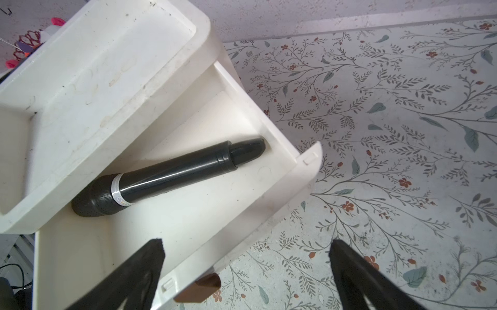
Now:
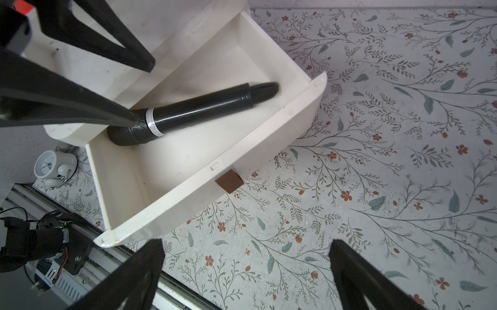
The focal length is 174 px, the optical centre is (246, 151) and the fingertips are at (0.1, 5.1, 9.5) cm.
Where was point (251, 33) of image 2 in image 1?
[229, 84]
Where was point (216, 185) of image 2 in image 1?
[176, 303]
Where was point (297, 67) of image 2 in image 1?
[283, 134]
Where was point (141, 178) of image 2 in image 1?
[110, 257]
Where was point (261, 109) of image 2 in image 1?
[248, 170]
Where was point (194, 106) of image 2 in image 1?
[165, 172]
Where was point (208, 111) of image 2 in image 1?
[181, 177]
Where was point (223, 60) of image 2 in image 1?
[206, 108]
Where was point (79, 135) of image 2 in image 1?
[23, 225]
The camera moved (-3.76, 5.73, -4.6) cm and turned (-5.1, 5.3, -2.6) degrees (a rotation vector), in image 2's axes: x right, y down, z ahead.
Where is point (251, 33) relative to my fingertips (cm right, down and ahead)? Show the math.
Match in image 1: (229, 84)
Lens distortion: small
Without the rotation = (229, 84) rotated by (5.1, -5.3, 2.6) degrees = (215, 63)
Shift in x = 215 - 251 = -36 px
Pixels from centre = 215 - 246 = -31 px
Depth = (focal length * move right - pixels from centre * move ahead) / shift = (174 * (-3.76) - (-31) * (-4.6)) / (-36) = (-654.24 - 142.6) / (-36) = -796.84 / (-36) = 22.1 cm
Right of the camera ≈ 0.6 cm
Down from the camera ≈ -14.1 cm
Offset = (right, down, depth) - fingertips = (0.6, -14.1, 22.1) - (0.1, 5.1, 9.5) = (0.5, -19.2, 12.6) cm
Between the fingers? no
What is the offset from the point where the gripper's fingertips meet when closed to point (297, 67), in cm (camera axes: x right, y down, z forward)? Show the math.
Match in image 1: (283, 134)
Lens distortion: small, but non-square pixels can throw off triangulation
Depth by eye ≈ 17.4 cm
Right of the camera ≈ 5.2 cm
Down from the camera ≈ -7.9 cm
Offset = (right, down, depth) - fingertips = (5.2, -7.9, 17.4) - (0.1, 5.1, 9.5) = (5.1, -13.0, 7.9) cm
Between the fingers? no
